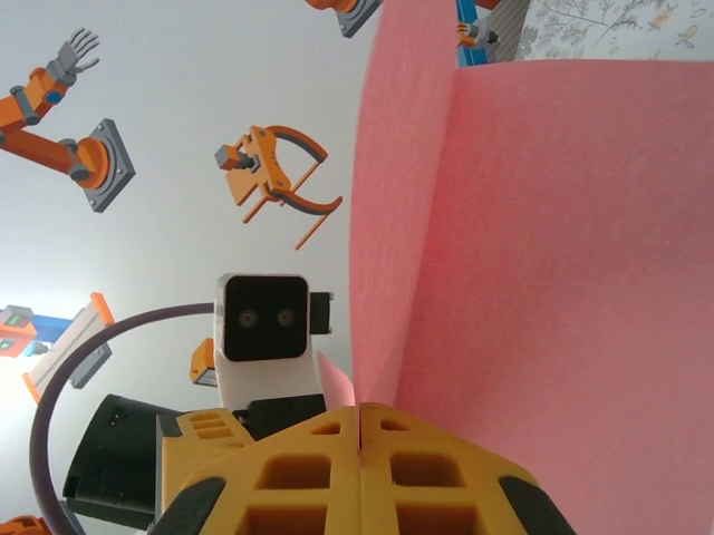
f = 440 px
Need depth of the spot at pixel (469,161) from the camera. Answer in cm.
15.9 cm
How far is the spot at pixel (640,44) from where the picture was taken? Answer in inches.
14.1 in
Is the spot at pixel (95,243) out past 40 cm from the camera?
yes
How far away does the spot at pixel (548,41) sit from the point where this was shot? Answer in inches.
19.6 in
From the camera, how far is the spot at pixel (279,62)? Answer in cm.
58.7 cm
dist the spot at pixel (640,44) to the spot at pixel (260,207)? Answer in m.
0.462 m
